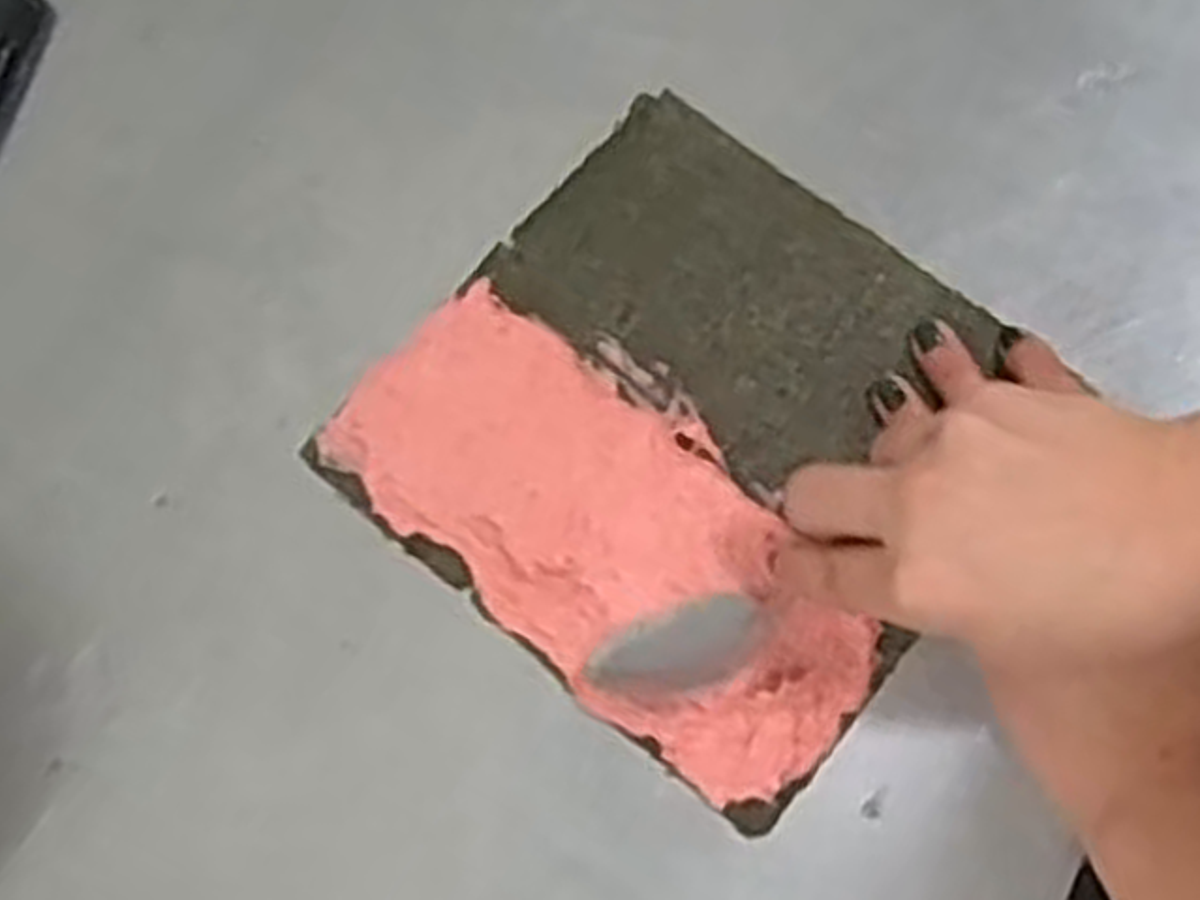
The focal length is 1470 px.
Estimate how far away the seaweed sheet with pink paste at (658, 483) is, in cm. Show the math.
Endpoints: (469, 271), (903, 648)
Actual size ~ 18.8 cm
Size in pixels = sqrt((903 - 469)**2 + (648 - 271)**2) = 575 px
Distance = focal length * actual size / size in pixels = 1470 * 18.8 / 575 = 48.1 cm
